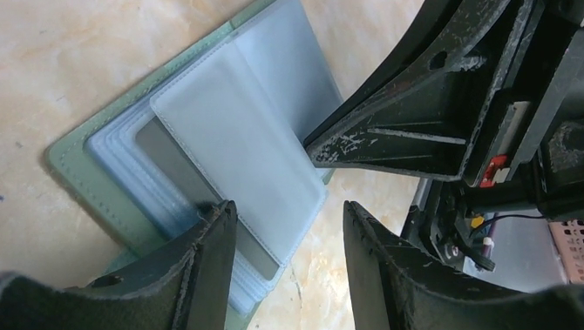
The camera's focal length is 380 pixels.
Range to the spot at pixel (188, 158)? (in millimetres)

I'd say 146 millimetres.

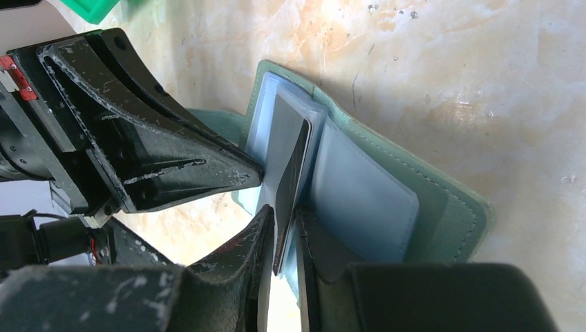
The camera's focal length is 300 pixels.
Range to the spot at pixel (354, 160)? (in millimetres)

I'd say 121 millimetres.

